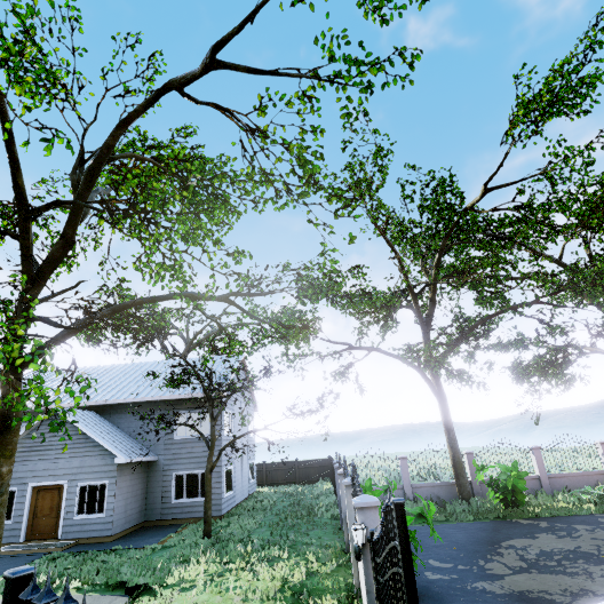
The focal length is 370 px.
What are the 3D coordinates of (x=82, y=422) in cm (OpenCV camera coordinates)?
(-1006, 558, 1650)

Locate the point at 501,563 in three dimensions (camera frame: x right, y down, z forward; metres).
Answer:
(5.50, 7.24, 9.80)

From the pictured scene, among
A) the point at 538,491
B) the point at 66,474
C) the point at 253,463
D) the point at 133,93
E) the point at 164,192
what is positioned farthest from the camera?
the point at 253,463

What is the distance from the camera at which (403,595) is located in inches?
137

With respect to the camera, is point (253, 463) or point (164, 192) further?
point (253, 463)

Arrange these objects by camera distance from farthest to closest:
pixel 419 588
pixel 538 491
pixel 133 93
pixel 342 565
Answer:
pixel 538 491 → pixel 133 93 → pixel 342 565 → pixel 419 588

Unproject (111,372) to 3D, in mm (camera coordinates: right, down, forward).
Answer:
(-12540, 4695, 23819)

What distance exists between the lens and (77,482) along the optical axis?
15.4m

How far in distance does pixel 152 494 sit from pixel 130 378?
7.34 meters

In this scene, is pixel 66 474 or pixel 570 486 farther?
pixel 570 486

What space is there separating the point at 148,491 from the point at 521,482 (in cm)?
1699

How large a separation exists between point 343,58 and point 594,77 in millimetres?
10192

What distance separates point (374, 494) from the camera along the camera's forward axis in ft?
40.3

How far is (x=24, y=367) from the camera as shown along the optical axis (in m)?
8.70

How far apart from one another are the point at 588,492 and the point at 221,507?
17510 millimetres

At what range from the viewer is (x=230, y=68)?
758 centimetres

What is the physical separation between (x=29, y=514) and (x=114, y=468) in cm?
394

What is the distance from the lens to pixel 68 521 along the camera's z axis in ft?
48.9

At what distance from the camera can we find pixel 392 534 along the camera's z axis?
3.70 m

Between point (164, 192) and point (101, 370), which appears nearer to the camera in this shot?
point (164, 192)

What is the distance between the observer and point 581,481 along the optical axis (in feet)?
57.2

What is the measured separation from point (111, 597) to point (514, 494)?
1468cm

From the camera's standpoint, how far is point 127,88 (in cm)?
1068
